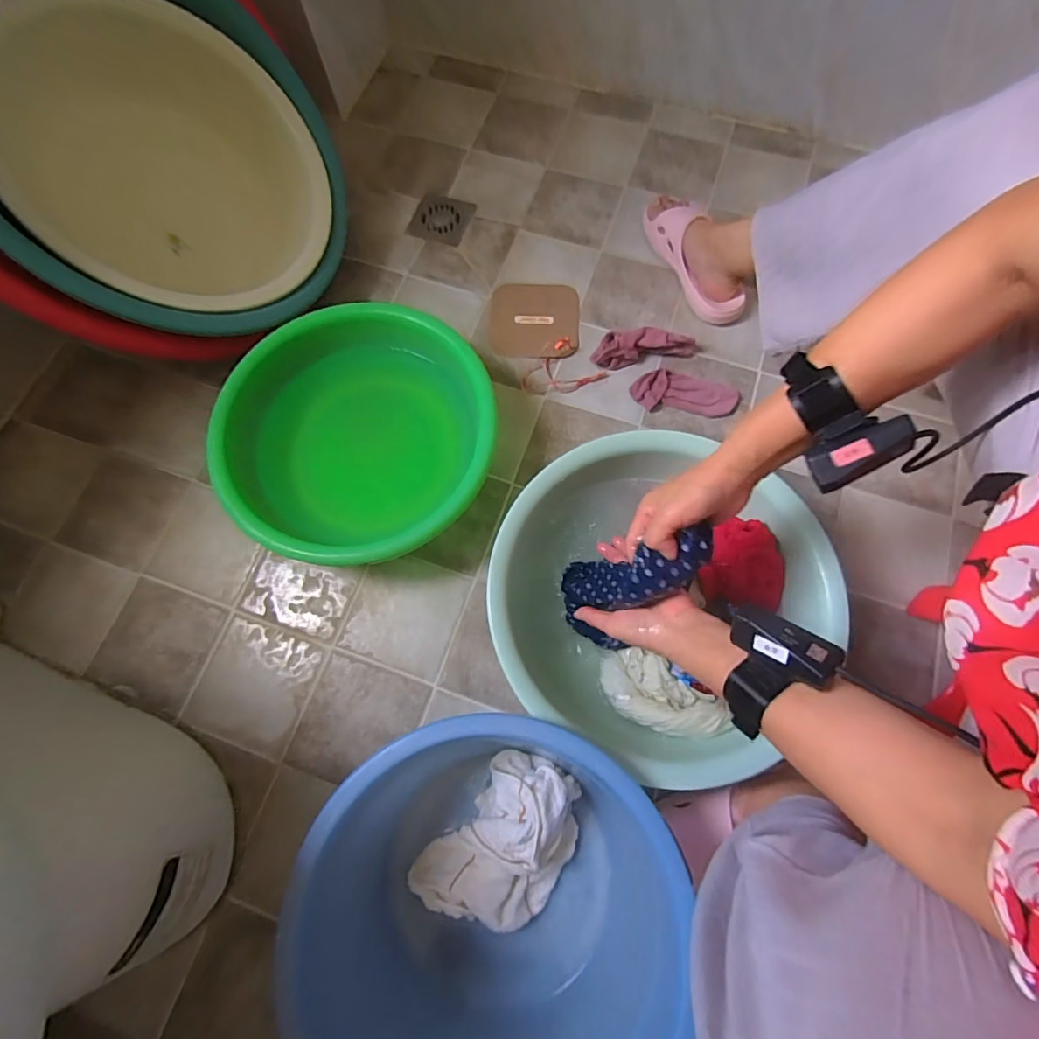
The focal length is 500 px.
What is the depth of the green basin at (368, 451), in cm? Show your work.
Opposite edges: (207, 434), (496, 434)
Real size ≈ 39.9 cm
Size in the image = 496 - 207 = 289 px
Depth = focal length * real size / size in the image = 500 * 39.9 / 289 = 69.0 cm
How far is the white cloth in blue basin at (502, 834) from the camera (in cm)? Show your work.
Opposite edges: (559, 764), (444, 915)
Real size ≈ 21.4 cm
Size in the image = sqrt((559 - 444)^2 + (915 - 764)^2) = 190 px
Depth = focal length * real size / size in the image = 500 * 21.4 / 190 = 56.3 cm
